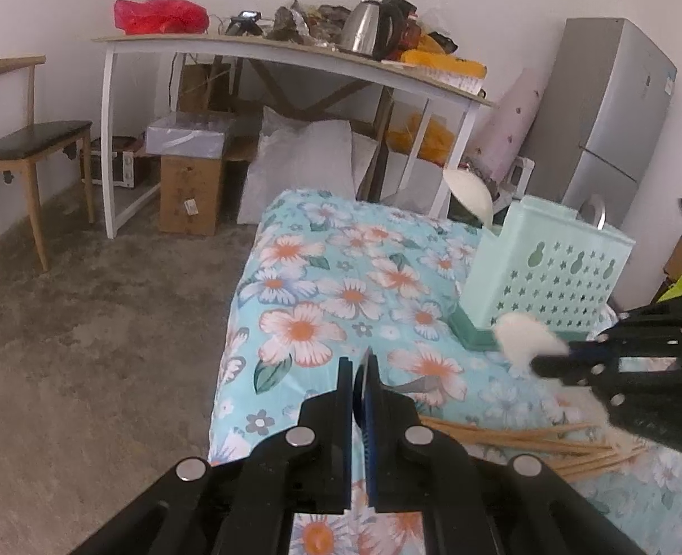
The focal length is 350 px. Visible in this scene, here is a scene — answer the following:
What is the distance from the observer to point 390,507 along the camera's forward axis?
2.55 inches

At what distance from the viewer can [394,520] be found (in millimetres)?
152

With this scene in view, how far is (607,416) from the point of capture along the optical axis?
12.9cm

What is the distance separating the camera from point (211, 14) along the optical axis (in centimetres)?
155.3

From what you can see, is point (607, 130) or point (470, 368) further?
point (607, 130)

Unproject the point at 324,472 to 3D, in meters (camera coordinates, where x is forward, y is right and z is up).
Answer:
(0.071, -0.004, -0.045)

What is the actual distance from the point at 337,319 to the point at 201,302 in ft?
2.553

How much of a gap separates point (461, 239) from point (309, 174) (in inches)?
39.93

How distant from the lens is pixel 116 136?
4.583ft

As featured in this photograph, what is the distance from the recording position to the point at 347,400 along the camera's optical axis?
0.093 meters

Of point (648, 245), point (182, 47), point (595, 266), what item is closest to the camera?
point (595, 266)

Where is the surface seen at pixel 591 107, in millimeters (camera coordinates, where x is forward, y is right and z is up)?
(1351, 1346, 936)

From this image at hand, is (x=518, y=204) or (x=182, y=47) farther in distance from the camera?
(x=182, y=47)

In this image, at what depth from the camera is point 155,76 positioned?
1.677 meters

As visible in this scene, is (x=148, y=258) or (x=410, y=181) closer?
(x=148, y=258)

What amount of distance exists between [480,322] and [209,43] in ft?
3.003

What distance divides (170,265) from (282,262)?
0.866 m

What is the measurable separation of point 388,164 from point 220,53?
3.611 feet

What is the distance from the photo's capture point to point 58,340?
2.211 ft

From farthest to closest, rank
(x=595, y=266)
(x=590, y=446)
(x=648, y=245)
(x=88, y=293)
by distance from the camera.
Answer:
(x=648, y=245) → (x=88, y=293) → (x=595, y=266) → (x=590, y=446)

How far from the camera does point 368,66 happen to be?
0.755m

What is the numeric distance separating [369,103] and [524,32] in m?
1.187

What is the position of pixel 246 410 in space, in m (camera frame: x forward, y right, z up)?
(0.198, -0.059, -0.081)
